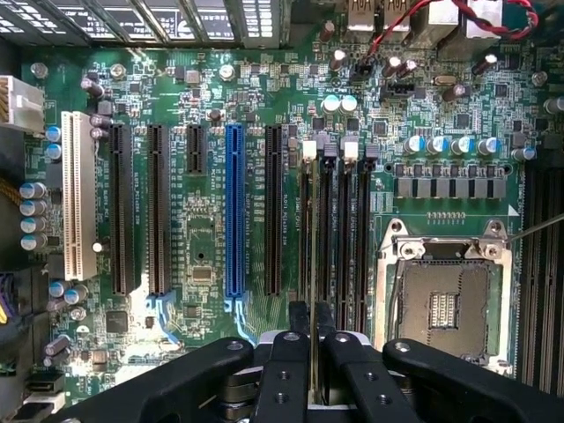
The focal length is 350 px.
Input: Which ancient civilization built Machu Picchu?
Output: Machu Picchu was built by the Inca.
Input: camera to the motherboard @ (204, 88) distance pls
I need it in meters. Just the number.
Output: 0.184
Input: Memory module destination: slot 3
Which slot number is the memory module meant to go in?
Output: Slot 3
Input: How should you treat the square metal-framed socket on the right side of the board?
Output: Avoid touching or pressing on the contacts inside it, since they are delicate and bend easily.
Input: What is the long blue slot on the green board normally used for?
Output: Plugging in an expansion card
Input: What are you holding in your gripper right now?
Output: I'm holding a thin, flat piece edge-on between my black fingers, which looks like a memory stick.
